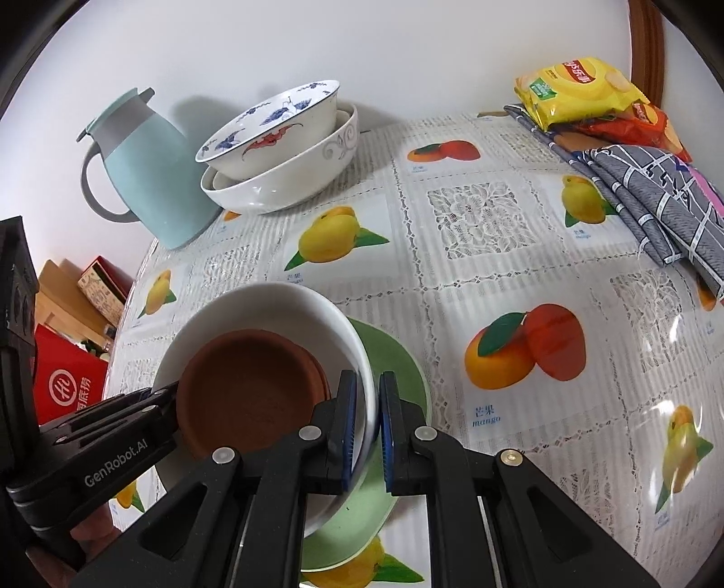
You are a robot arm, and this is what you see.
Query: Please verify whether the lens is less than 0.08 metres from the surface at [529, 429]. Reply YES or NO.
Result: NO
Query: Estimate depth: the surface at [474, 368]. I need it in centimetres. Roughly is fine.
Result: 15 centimetres.
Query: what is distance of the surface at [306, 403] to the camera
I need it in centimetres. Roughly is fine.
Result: 12 centimetres or so.
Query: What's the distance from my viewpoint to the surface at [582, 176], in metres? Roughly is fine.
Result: Around 0.20 metres.
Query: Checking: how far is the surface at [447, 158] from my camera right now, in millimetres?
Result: About 265 millimetres.
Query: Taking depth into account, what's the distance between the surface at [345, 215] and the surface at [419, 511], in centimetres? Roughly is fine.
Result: About 23 centimetres.
